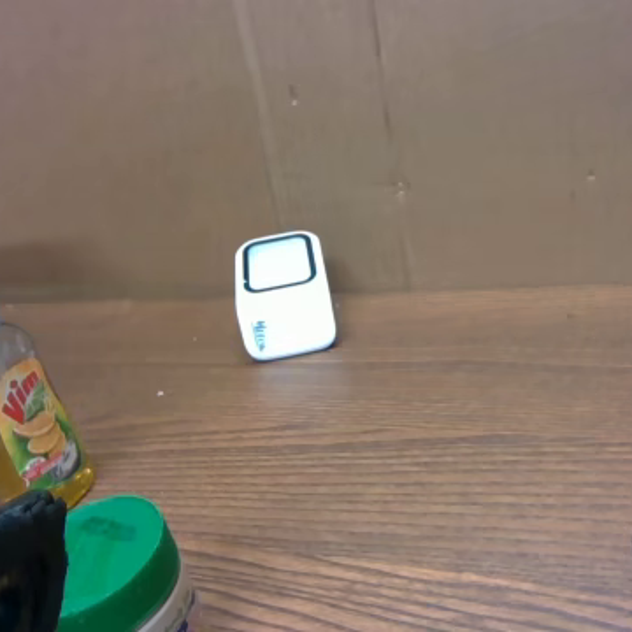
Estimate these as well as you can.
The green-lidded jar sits 17.9 centimetres from the gripper's fingertips.
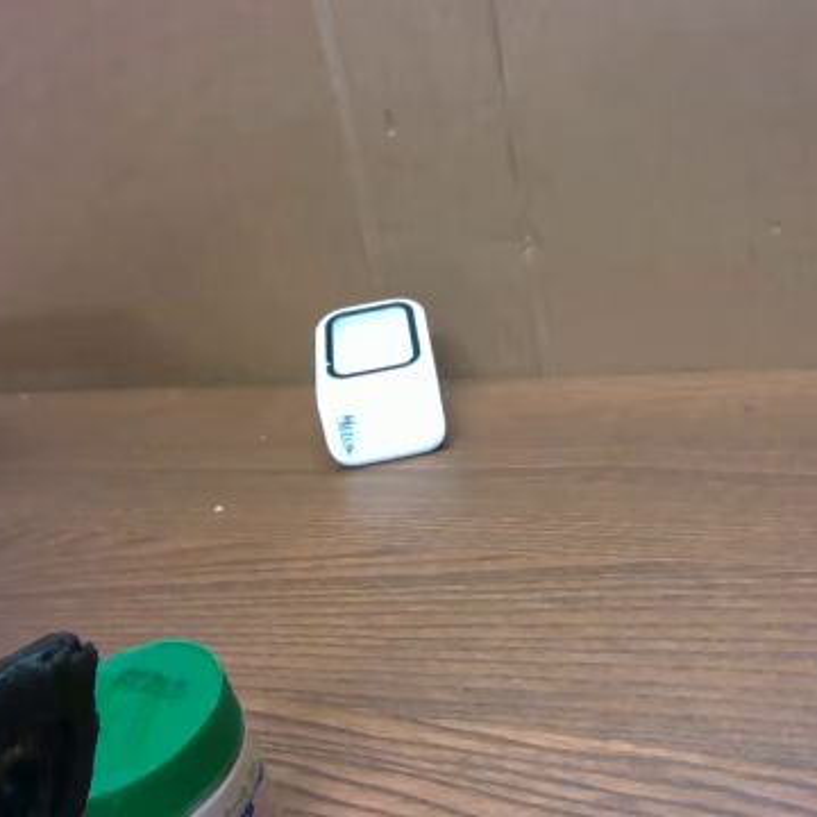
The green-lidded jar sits 17.6 centimetres from the gripper's fingertips.
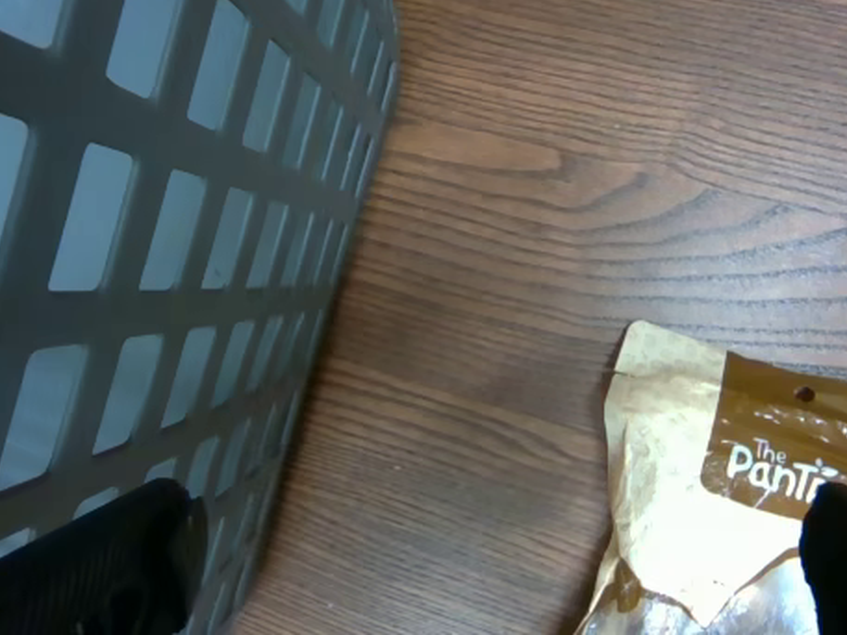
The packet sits 17.8 centimetres from the gripper's fingertips.
